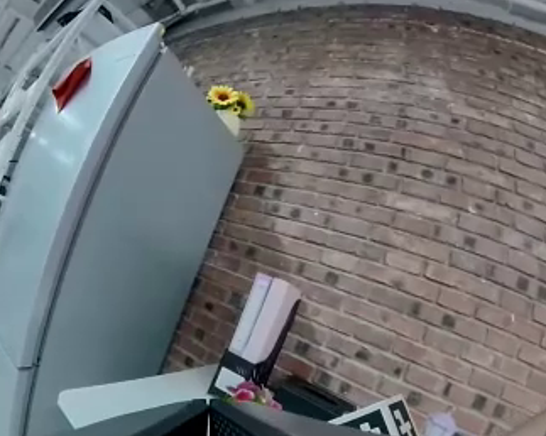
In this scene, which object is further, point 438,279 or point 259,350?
point 438,279

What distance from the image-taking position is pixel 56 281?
1.298ft

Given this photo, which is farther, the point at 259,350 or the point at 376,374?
the point at 376,374

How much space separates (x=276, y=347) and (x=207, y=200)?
1.695ft

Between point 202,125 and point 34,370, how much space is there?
31.54 inches

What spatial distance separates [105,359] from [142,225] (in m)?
0.41

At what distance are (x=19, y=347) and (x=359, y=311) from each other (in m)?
0.90

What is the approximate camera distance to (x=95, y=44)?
972 mm

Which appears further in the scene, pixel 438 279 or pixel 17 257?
pixel 438 279

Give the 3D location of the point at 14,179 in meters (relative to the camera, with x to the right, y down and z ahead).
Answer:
(-0.821, -0.175, 0.577)

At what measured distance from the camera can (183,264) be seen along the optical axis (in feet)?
2.59

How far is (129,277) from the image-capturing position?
583 millimetres

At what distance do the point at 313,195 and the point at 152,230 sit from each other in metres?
0.56

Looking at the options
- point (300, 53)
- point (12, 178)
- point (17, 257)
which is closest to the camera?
point (17, 257)

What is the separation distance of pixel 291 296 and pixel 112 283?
0.47m

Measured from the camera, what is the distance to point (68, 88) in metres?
0.55

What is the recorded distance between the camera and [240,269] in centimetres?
90.3

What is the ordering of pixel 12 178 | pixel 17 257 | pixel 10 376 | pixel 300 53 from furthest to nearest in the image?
1. pixel 300 53
2. pixel 12 178
3. pixel 17 257
4. pixel 10 376

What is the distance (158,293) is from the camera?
69.8cm

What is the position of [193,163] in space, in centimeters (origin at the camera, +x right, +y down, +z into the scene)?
(-22.9, -17.0, 74.0)

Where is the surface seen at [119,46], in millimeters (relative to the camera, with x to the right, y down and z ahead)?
(-362, -472, 546)

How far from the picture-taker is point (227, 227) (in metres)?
0.98

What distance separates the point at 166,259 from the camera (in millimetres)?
709
